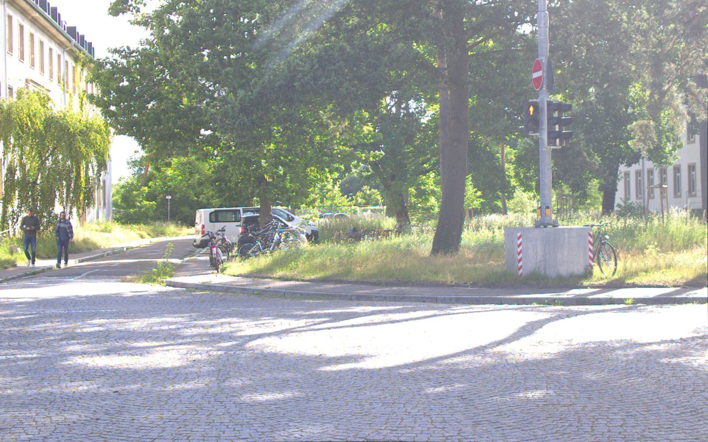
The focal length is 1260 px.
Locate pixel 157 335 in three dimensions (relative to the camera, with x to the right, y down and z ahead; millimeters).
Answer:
(-2376, 1448, 15473)

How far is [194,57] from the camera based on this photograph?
40.4 metres

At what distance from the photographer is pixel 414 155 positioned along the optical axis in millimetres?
68988

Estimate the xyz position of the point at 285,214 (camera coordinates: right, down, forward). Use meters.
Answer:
(-2.35, -0.05, 44.78)

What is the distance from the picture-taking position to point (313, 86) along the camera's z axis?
87.0ft

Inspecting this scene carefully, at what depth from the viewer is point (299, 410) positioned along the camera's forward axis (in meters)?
9.69

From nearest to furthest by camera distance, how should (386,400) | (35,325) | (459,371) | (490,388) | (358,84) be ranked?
1. (386,400)
2. (490,388)
3. (459,371)
4. (35,325)
5. (358,84)

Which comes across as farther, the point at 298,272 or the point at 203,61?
the point at 203,61

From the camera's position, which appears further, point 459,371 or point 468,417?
point 459,371

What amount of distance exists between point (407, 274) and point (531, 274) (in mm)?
2993

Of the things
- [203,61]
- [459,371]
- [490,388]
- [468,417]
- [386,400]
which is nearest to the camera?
[468,417]

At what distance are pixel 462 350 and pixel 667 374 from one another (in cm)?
271

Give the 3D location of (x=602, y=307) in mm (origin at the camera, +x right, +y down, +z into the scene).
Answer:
(3934, 1425, 19811)

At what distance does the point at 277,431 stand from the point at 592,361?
14.6 ft

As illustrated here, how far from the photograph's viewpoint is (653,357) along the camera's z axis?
12786 mm

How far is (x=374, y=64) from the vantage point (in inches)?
1067

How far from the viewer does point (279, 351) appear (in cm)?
1374

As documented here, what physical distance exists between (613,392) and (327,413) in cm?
255

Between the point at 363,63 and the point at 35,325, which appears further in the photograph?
the point at 363,63

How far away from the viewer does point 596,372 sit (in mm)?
11687

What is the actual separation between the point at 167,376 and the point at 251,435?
3.21m

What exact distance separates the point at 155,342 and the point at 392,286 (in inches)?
407

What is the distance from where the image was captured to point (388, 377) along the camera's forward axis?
11.6 metres
